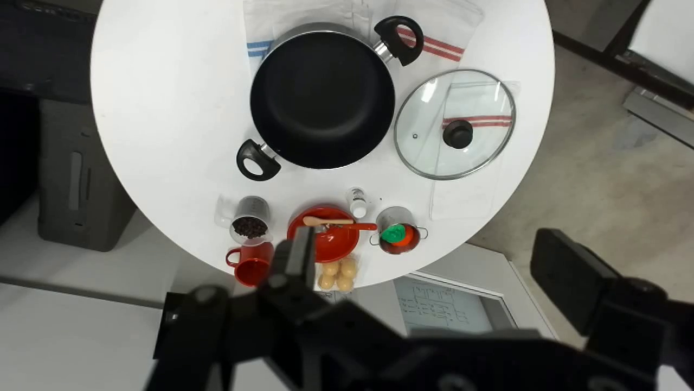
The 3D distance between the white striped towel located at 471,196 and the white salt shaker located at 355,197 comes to 281 mm.
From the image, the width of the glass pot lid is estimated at 250 mm.
